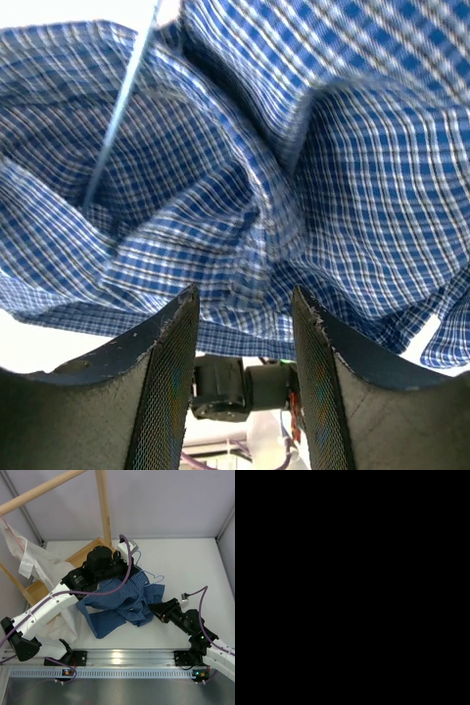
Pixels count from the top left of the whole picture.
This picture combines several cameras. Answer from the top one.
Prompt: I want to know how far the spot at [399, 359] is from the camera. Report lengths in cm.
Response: Around 8.0cm

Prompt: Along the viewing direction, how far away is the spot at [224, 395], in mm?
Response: Around 492mm

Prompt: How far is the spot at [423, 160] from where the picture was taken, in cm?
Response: Around 12.4cm

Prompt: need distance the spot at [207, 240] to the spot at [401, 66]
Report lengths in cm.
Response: Around 10.3cm

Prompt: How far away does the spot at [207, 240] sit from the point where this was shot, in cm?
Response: Around 17.3cm

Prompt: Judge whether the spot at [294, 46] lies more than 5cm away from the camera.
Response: Yep

